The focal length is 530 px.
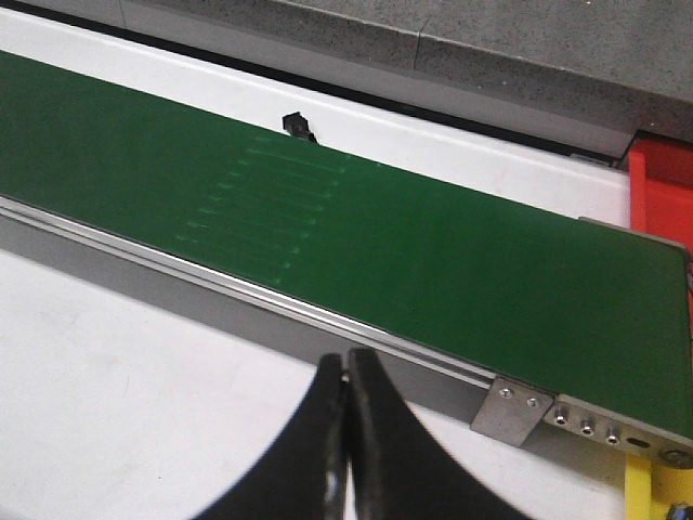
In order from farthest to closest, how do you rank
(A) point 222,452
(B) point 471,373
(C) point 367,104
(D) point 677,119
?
(C) point 367,104, (D) point 677,119, (A) point 222,452, (B) point 471,373

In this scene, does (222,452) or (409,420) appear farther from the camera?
(222,452)

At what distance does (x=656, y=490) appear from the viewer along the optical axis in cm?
33.2

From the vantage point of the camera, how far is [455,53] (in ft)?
1.68

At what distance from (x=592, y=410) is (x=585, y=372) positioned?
0.02 meters

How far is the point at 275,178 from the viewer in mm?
401

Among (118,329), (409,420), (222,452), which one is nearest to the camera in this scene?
(409,420)

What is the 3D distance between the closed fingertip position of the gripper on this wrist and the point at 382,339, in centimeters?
20.6

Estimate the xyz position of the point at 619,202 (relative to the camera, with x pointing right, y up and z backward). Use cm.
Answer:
(26.5, 4.3, -51.5)

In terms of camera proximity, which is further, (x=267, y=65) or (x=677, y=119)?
(x=267, y=65)

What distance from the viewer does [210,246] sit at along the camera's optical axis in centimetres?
35.1

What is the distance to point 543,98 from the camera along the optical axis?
0.51 m

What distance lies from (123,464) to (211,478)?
0.178ft

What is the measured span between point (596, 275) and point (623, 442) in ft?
0.36

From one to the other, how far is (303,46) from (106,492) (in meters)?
0.45

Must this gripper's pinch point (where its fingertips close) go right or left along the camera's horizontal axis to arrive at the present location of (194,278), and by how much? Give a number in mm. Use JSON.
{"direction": "left", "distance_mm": 100}

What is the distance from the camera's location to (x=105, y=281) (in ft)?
1.33

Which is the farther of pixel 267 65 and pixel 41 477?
pixel 267 65

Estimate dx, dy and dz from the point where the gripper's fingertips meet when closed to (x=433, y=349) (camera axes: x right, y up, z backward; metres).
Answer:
(0.050, -0.028, -0.197)

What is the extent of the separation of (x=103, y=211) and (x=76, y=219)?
17mm

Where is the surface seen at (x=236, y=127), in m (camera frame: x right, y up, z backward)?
(-0.088, 0.099, -0.439)

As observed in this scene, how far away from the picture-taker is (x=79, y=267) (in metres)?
0.41

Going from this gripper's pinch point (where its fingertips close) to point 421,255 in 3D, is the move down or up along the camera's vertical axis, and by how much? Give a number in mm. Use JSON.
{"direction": "up", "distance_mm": 27}

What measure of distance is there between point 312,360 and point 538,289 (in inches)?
6.32

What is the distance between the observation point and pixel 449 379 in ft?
1.16

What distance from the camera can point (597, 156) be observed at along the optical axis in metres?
0.55

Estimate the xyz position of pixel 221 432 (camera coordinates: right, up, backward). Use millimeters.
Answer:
(-78, -118, -343)
